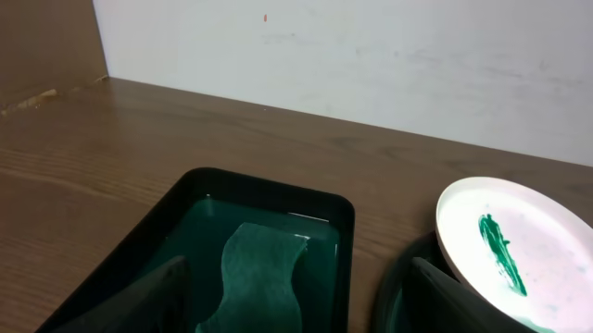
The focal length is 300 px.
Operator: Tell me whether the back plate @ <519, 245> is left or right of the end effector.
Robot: Right
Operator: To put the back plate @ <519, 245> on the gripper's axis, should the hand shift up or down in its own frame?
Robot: Down
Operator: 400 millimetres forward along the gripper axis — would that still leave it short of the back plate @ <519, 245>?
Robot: Nope
